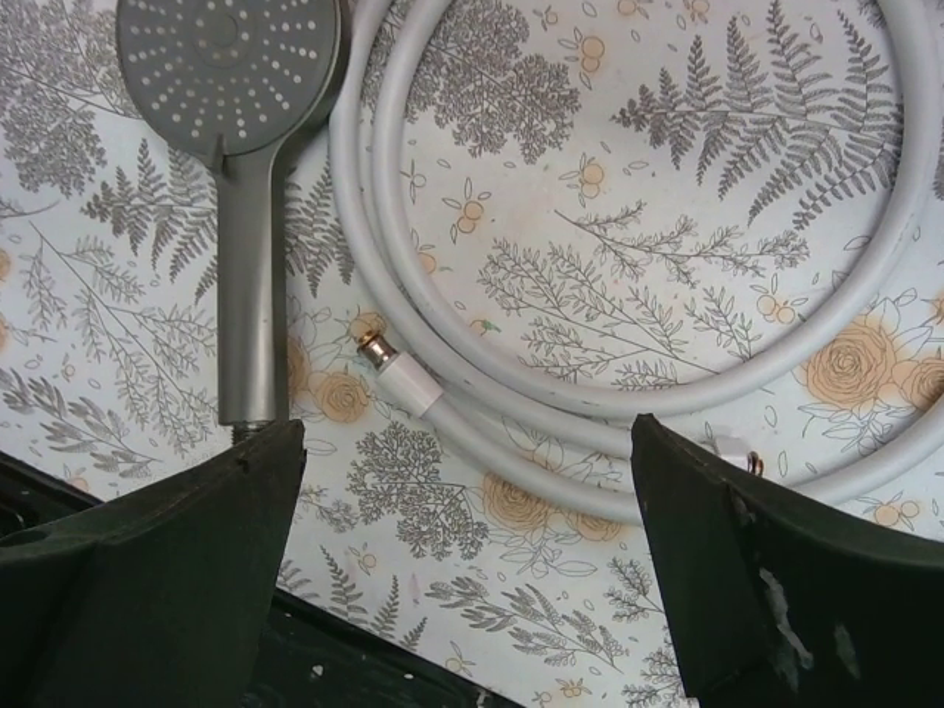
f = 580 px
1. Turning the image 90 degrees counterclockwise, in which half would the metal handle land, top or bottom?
Bottom
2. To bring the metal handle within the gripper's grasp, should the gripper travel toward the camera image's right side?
No
